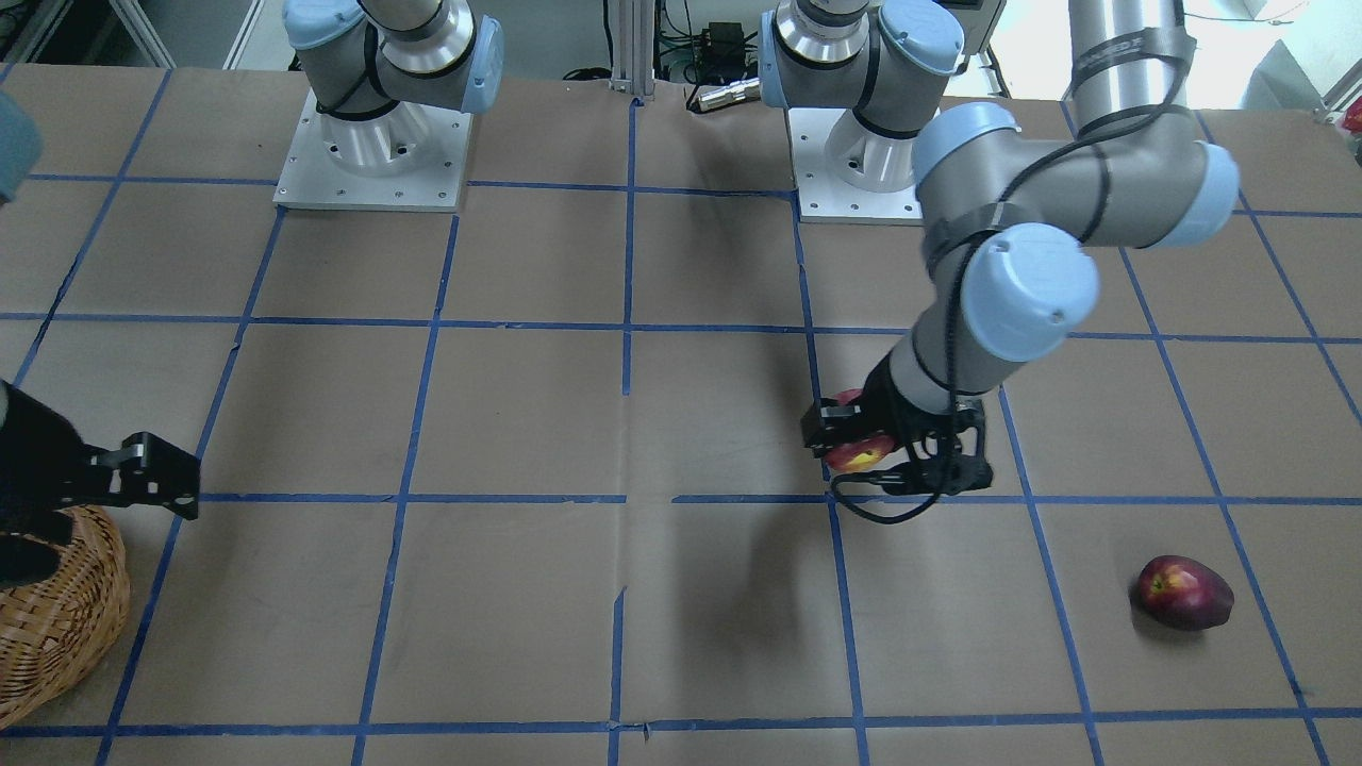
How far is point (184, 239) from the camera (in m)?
1.006
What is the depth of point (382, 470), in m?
0.857
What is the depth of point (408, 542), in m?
0.813
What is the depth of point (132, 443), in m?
0.407
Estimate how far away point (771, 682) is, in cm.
76.5
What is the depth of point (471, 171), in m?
1.092
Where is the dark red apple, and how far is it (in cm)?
(1181, 593), 76.1 cm
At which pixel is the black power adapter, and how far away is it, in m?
(721, 42), 2.233 m
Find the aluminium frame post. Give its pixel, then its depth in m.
(632, 20), 1.086 m
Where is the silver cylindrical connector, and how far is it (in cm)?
(736, 92), 117.9 cm
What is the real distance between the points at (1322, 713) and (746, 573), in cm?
60.9
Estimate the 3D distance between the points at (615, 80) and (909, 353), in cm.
63.0
